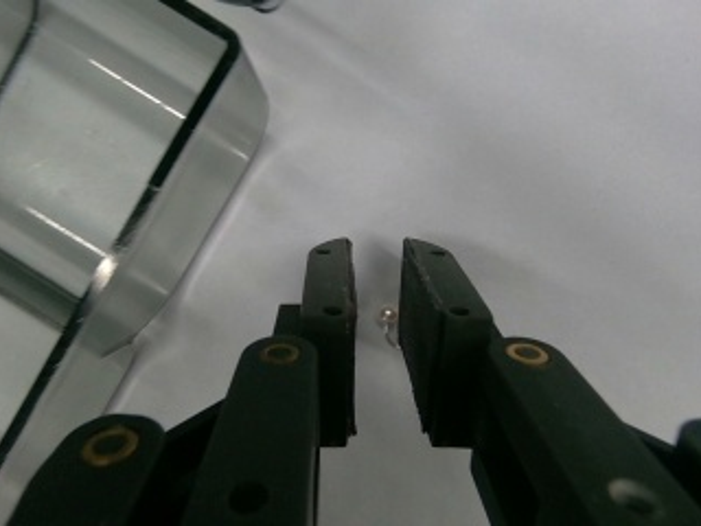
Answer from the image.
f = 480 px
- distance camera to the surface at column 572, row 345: 4.6 inches.
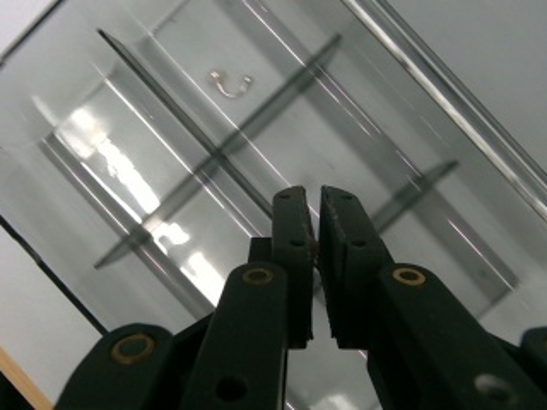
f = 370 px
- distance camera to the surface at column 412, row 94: 5.8 inches.
